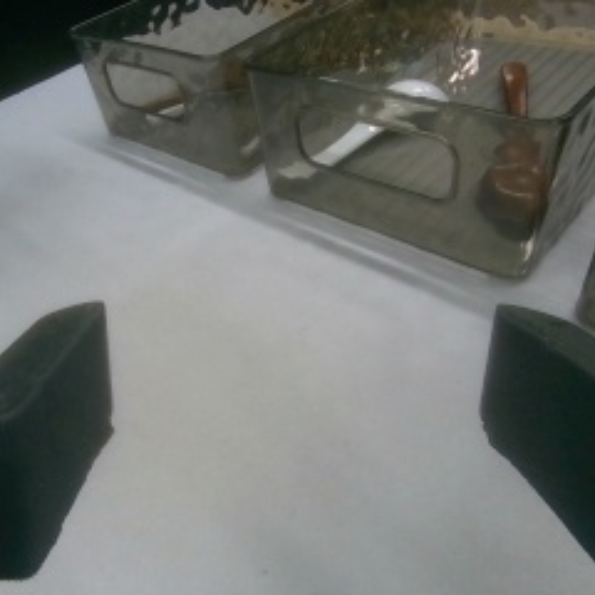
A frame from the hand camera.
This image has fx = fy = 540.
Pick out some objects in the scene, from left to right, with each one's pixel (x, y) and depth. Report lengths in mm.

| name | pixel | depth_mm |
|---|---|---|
| clear gray plastic bin | [167, 75] | 317 |
| white plastic spoon | [358, 135] | 329 |
| brown wooden spoon | [514, 189] | 205 |

